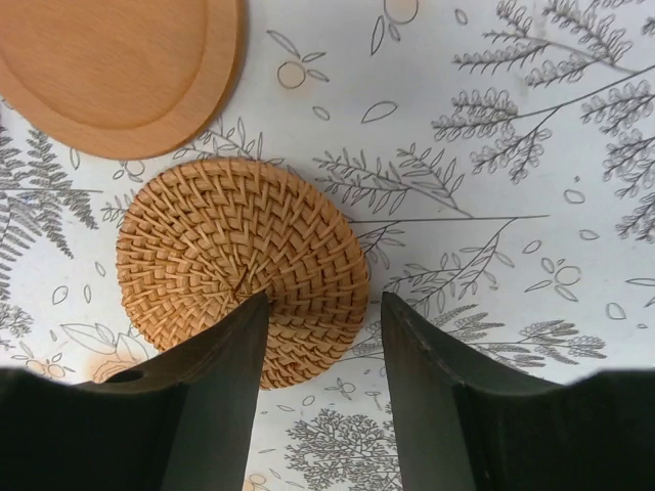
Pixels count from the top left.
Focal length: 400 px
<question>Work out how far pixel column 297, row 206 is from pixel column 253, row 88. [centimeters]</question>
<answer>4.0 cm</answer>
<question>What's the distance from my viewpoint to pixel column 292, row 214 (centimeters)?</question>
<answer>13.8 cm</answer>
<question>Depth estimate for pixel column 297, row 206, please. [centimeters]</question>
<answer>13.6 cm</answer>
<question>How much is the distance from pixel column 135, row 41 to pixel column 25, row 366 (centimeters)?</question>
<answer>16.4 cm</answer>
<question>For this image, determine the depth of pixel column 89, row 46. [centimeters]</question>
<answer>12.1 cm</answer>
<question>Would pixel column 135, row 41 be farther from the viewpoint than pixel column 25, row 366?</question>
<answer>No</answer>
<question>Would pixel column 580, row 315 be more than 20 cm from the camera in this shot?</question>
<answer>No</answer>
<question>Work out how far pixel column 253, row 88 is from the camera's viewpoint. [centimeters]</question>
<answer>12.6 cm</answer>
